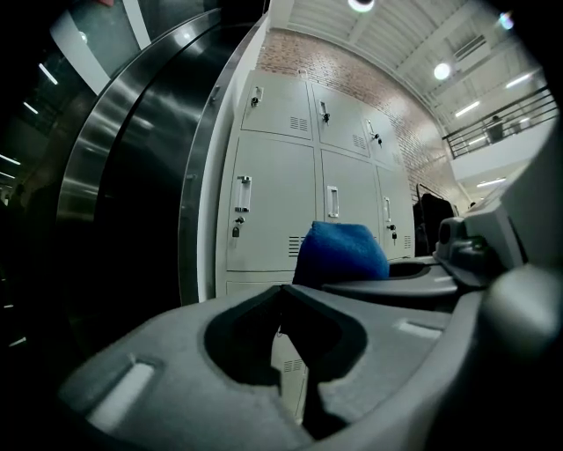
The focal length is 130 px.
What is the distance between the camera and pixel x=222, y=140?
37.6 cm

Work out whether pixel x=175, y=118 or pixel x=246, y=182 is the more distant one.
Pixel x=246, y=182

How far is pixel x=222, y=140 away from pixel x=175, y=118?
22.4 cm

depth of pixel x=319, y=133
44.5 cm

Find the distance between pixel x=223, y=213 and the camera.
35.5 cm

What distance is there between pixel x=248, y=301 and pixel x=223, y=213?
32.3 cm

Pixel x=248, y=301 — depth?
7.8 cm

